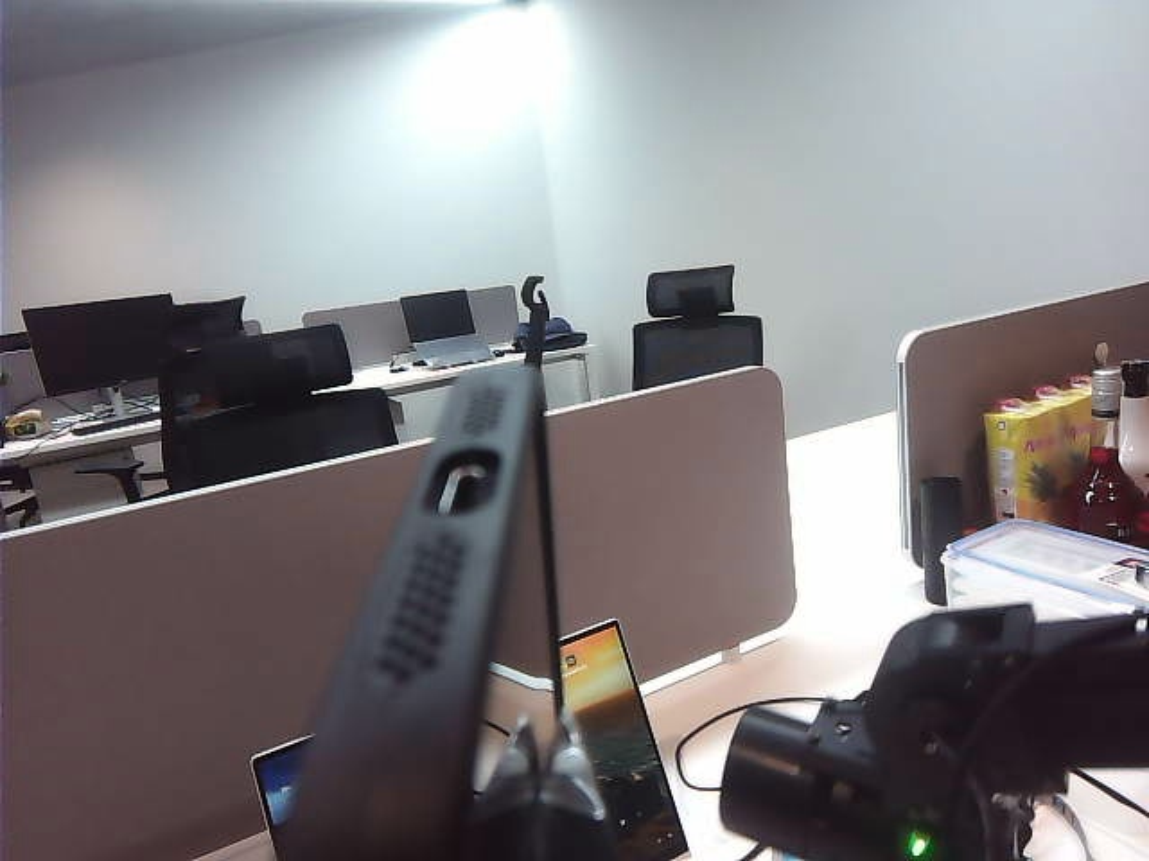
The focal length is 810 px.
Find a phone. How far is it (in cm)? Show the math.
Pixel: (600, 686)
Endpoints: (591, 754), (653, 735)
Apparent span = sqrt((653 - 591)^2 + (754 - 735)^2) = 65 px
Real span ≈ 5.5 cm
Depth = focal length * real span / apparent span = 810 * 5.5 / 65 = 68.5 cm
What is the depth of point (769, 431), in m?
0.946
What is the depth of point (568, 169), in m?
4.846
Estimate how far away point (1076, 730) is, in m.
0.296
